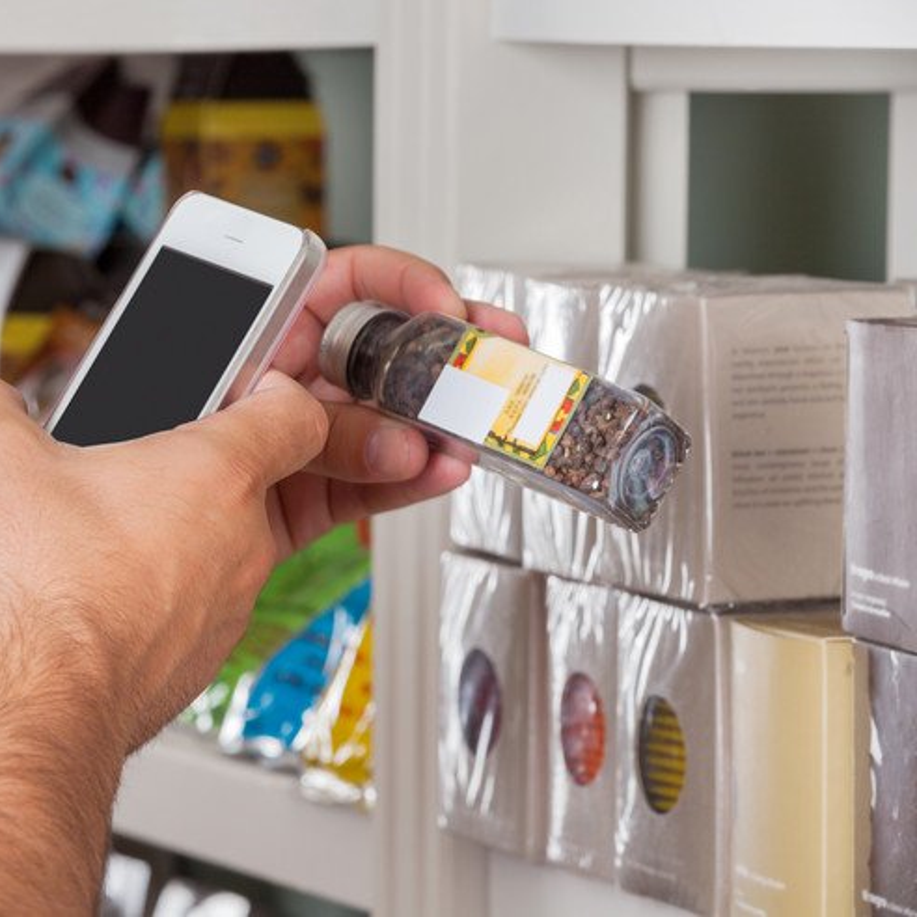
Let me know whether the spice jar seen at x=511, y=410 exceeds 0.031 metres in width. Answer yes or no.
Yes
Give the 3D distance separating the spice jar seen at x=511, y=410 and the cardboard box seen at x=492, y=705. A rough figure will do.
Best guess: 0.2 metres.
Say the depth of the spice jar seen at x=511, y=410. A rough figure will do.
Estimated at 1.3 metres.
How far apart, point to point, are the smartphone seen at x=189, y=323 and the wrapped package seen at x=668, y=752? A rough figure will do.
Estimated: 0.3 metres.
